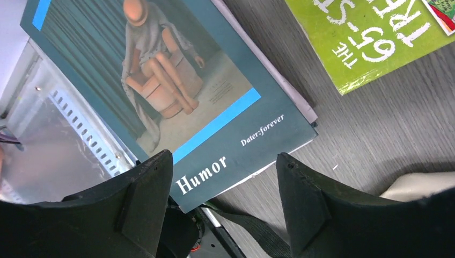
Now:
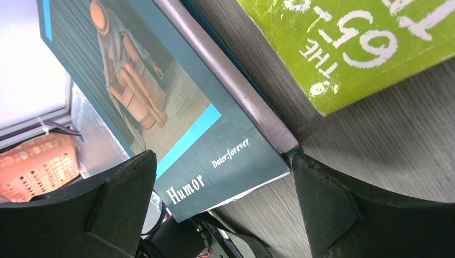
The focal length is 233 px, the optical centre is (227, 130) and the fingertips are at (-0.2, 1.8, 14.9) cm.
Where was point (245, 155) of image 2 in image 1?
[277, 129]
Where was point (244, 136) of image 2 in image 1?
[281, 112]
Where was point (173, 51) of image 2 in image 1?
[221, 43]
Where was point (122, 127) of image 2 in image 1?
[130, 120]
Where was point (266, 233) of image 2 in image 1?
[264, 209]
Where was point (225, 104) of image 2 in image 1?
[267, 86]
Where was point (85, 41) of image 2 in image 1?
[104, 32]
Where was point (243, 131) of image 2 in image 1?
[281, 108]
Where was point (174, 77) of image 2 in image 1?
[217, 65]
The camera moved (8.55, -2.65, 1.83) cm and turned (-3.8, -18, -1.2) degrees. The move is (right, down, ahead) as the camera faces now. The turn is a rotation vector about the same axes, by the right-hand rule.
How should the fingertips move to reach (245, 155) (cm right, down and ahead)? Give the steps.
Same point in image 1: (277, 129)
Lens distortion: small
Without the rotation = (277, 129) rotated by (3.8, 18, 1.2) degrees = (363, 114)
Shift in x = 363 - 245 = 118 px
Pixels from centre = 363 - 227 = 136 px
Depth = (focal length × move right - pixels from centre × move ahead) / shift = (233 × 8.55 - 136 × 1.83) / 118 = (1992.15 - 248.88) / 118 = 1743.27 / 118 = 14.8 cm
Right of the camera = (x - centre x) × depth / focal length = (245 - 227) × 14.8 / 233 = 1.1 cm
Down from the camera = (y - centre y) × depth / focal length = (155 - 130) × 14.8 / 233 = 1.6 cm
Offset = (right, down, depth) - fingertips = (1.1, 1.6, 14.8) - (-0.2, 1.8, 14.9) = (1.3, -0.2, -0.1) cm
Between the fingers? yes
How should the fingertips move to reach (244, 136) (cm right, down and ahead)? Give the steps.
Same point in image 1: (281, 112)
Lens distortion: small
Without the rotation = (281, 112) rotated by (3.8, 18, 1.2) degrees = (369, 95)
Shift in x = 369 - 244 = 125 px
Pixels from centre = 369 - 227 = 142 px
Depth = (focal length × move right - pixels from centre × move ahead) / shift = (233 × 8.55 - 142 × 1.83) / 125 = (1992.15 - 259.86) / 125 = 1732.29 / 125 = 13.9 cm
Right of the camera = (x - centre x) × depth / focal length = (244 - 227) × 13.9 / 233 = 1.0 cm
Down from the camera = (y - centre y) × depth / focal length = (136 - 130) × 13.9 / 233 = 0.4 cm
Offset = (right, down, depth) - fingertips = (1.0, 0.4, 13.9) - (-0.2, 1.8, 14.9) = (1.2, -1.4, -1.0) cm
Between the fingers? no
